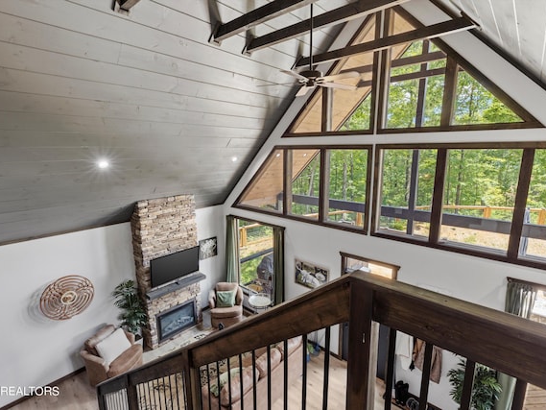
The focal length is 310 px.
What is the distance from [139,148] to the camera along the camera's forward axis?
4465mm

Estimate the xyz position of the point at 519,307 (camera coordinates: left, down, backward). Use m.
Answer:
(-3.07, 1.28, -3.76)

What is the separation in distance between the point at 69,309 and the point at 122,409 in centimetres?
270

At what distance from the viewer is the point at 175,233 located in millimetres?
6465

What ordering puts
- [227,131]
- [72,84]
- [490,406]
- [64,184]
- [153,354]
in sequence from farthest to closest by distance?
[153,354] → [227,131] → [64,184] → [490,406] → [72,84]

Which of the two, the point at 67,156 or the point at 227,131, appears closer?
the point at 67,156

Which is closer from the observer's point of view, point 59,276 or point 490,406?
point 490,406

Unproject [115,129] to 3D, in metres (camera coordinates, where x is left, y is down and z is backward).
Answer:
(1.97, -0.95, -3.91)

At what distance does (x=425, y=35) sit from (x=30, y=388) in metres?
7.78

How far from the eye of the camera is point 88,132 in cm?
374

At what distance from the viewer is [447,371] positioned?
175 inches

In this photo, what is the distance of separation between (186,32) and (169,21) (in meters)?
0.22

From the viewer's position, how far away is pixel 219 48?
3.63m

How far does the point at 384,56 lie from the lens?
4578mm

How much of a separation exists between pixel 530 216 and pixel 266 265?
502 cm

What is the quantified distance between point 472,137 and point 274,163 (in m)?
3.55

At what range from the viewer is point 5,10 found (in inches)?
92.6

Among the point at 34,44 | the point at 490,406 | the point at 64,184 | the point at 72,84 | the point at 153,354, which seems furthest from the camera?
the point at 153,354

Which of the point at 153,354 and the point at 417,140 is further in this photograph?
the point at 153,354

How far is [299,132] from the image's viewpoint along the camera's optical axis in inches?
227

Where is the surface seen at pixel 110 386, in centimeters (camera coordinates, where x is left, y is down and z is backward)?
(148, 165, -284)

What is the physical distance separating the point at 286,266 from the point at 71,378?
4.29m

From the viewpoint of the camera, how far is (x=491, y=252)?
4.00m
